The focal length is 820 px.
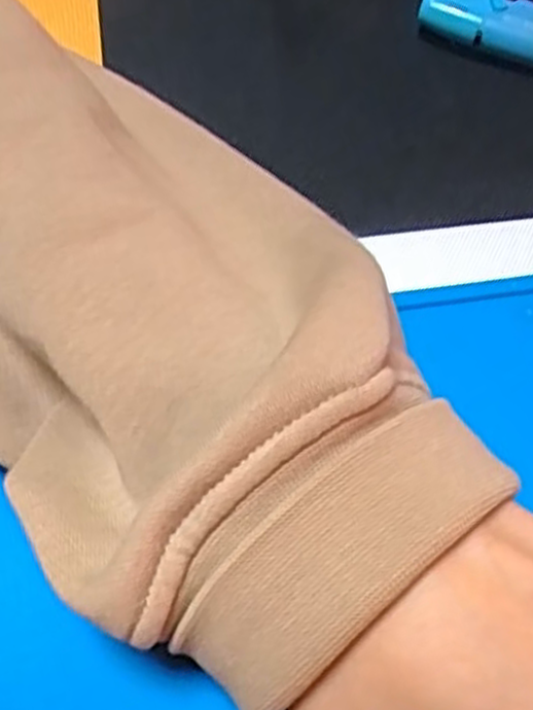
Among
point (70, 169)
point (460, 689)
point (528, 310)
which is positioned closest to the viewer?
point (460, 689)

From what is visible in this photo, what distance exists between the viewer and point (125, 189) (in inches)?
8.14

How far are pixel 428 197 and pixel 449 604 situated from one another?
151mm

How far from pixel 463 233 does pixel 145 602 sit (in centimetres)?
15.6

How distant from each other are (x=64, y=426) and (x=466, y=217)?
139 millimetres

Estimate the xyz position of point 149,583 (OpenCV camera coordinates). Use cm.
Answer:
(-2.3, 4.5, 16.2)

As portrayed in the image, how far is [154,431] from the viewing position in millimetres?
176

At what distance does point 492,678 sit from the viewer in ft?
0.466

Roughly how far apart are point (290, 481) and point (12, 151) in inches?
4.16

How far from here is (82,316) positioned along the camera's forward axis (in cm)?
18.3

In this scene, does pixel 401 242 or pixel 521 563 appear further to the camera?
pixel 401 242

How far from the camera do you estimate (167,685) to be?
7.78 inches

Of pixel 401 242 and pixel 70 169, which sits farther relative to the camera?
pixel 401 242

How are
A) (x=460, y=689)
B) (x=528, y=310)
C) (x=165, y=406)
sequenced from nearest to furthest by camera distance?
(x=460, y=689) → (x=165, y=406) → (x=528, y=310)

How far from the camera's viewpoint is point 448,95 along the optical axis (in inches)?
11.37

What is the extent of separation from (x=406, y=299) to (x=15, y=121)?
115mm

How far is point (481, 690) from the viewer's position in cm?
14.2

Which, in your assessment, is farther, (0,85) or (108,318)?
(0,85)

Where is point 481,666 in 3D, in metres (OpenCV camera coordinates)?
(0.039, 0.056, 0.144)

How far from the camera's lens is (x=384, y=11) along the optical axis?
307mm

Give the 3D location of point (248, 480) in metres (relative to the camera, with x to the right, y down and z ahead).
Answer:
(-0.003, 0.024, 0.159)

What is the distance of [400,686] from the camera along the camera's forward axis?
0.151 metres

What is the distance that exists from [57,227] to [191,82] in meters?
0.119
